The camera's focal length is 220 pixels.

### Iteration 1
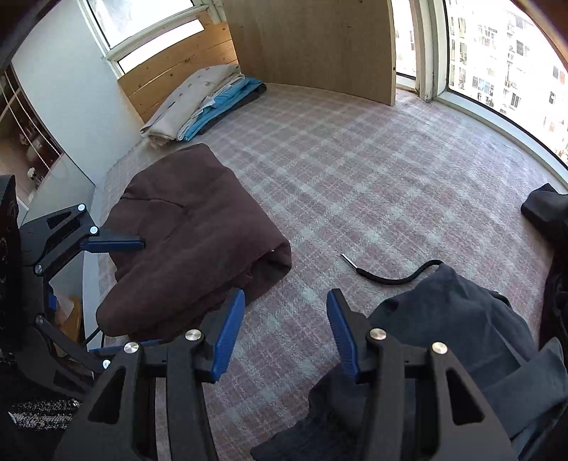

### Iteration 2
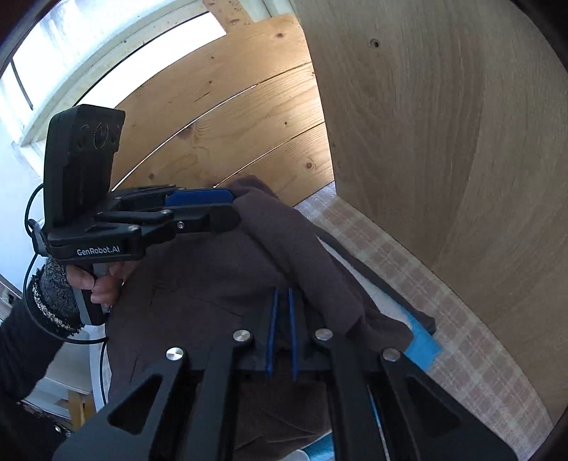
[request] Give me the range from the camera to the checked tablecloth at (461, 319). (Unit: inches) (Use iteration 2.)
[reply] Around 5.9 inches
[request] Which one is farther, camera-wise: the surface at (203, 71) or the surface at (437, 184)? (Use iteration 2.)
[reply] The surface at (203, 71)
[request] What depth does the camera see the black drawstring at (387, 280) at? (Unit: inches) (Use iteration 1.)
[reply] Around 6.5 inches
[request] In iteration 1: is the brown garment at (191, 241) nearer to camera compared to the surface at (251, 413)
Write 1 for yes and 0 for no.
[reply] 0
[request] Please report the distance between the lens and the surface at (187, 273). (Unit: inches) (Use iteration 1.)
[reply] Around 6.8 inches
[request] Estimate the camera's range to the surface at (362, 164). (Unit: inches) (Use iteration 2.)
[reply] Around 8.7 inches
